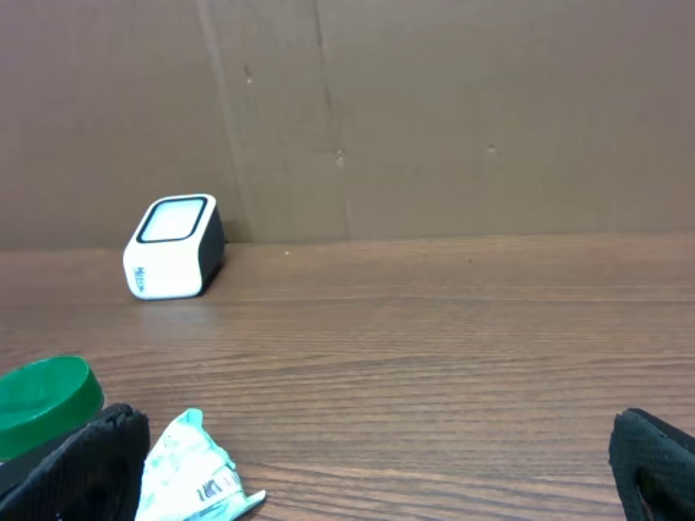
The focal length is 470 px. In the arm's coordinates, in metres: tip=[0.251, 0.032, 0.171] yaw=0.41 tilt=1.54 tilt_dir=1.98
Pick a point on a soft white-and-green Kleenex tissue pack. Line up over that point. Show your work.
Soft white-and-green Kleenex tissue pack: pixel (191, 482)
Going straight down, the gripper lands: below the picture
Offset right in the picture ~ -0.133 m
Offset up in the picture ~ 0.118 m
Picture right, in the arm's axes = (cos(yaw), sin(yaw)) = (cos(0.41), sin(0.41)) = (0.917, 0.399)
Picture up, in the arm's axes = (-sin(yaw), cos(yaw)) = (-0.399, 0.917)
Move = offset right * picture right + offset up * picture up = -0.133 * (0.917, 0.399) + 0.118 * (-0.399, 0.917) = (-0.169, 0.055) m
New position = tip + move = (0.251, 0.032) + (-0.169, 0.055) = (0.082, 0.087) m
Length of the move = sqrt((-0.169)**2 + 0.055**2) = 0.178 m
Already lined up (within 0.02 m)? 0.178 >= 0.02, so no
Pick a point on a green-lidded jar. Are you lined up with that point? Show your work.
Green-lidded jar: pixel (42, 398)
Going straight down, the gripper lands: below the picture
Offset right in the picture ~ -0.215 m
Offset up in the picture ~ 0.138 m
Picture right, in the arm's axes = (cos(yaw), sin(yaw)) = (cos(0.41), sin(0.41)) = (0.917, 0.399)
Picture up, in the arm's axes = (-sin(yaw), cos(yaw)) = (-0.399, 0.917)
Move = offset right * picture right + offset up * picture up = -0.215 * (0.917, 0.399) + 0.138 * (-0.399, 0.917) = (-0.252, 0.041) m
New position = tip + move = (0.251, 0.032) + (-0.252, 0.041) = (-0.001, 0.073) m
Length of the move = sqrt((-0.252)**2 + 0.041**2) = 0.255 m
Lined up (within 0.02 m)? 0.255 >= 0.02, so no
